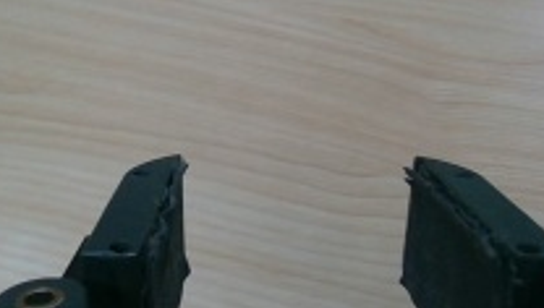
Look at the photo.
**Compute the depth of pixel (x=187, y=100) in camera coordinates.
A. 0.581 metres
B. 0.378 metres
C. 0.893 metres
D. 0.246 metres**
D

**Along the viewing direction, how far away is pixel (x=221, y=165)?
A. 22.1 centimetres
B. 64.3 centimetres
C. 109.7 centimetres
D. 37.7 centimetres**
A

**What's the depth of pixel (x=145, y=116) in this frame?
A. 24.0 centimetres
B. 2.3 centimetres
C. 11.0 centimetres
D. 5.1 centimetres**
A

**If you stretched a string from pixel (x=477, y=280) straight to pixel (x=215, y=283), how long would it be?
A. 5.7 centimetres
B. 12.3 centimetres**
B

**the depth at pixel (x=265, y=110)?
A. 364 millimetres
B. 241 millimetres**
B

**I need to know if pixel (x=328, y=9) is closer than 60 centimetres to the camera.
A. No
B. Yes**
B

